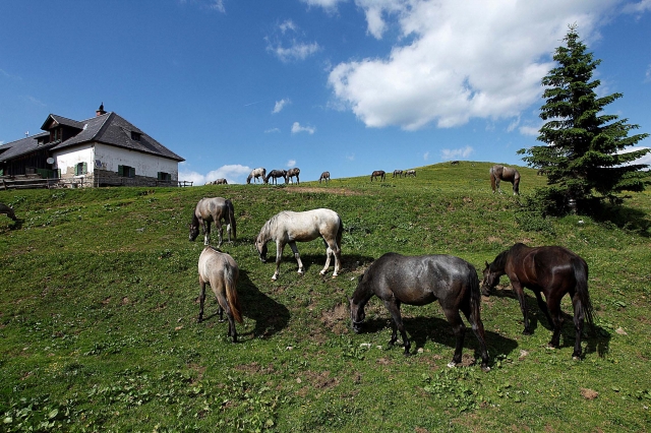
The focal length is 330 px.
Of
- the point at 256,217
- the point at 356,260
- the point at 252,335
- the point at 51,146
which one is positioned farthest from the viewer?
the point at 51,146

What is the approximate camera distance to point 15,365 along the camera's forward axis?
7.35 metres

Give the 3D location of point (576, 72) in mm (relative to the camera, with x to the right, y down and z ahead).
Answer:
(14408, -8271, 19016)

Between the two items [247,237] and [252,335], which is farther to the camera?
[247,237]

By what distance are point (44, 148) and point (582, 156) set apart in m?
54.1

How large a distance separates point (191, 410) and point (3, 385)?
395 centimetres

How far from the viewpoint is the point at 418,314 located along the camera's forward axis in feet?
31.2

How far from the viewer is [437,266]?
7332mm

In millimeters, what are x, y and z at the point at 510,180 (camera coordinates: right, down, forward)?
(15281, -2989, 27391)

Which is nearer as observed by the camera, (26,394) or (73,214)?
(26,394)

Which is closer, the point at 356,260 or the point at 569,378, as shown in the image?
the point at 569,378

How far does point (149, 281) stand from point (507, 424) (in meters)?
11.8

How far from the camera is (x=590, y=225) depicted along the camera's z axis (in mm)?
18203

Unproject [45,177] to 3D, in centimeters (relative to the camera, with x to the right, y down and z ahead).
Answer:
(-3387, -473, 4000)

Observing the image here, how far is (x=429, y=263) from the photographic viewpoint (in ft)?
24.5

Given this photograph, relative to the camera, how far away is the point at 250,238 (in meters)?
17.1

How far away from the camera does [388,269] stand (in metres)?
8.11

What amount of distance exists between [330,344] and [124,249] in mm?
12263

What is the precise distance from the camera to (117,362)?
754cm

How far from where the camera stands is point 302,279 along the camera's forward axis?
1171 cm

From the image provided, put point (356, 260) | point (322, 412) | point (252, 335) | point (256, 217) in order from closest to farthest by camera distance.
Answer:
1. point (322, 412)
2. point (252, 335)
3. point (356, 260)
4. point (256, 217)

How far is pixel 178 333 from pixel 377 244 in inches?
388

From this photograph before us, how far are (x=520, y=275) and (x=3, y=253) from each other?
69.6 ft
